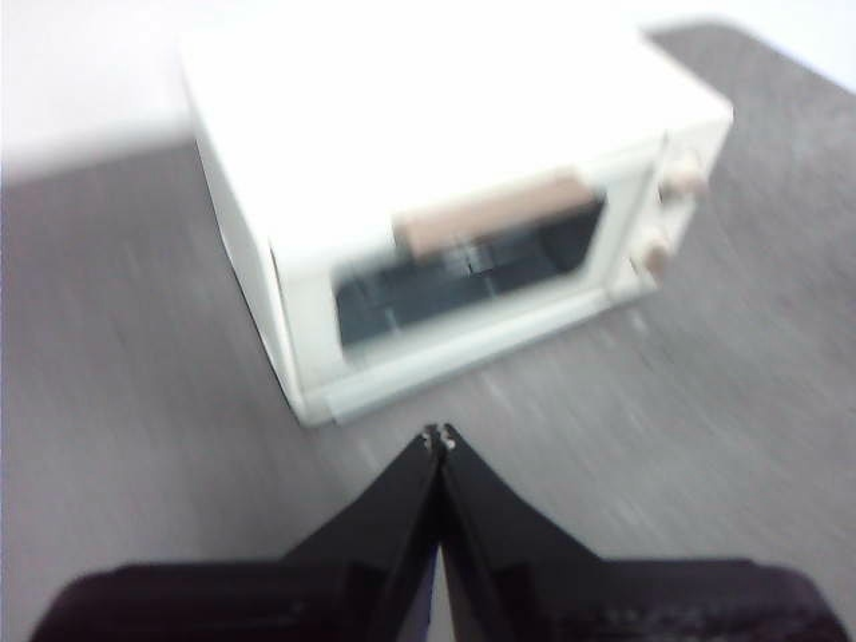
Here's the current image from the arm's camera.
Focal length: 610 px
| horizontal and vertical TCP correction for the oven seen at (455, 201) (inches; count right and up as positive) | 0.4, 0.3 |
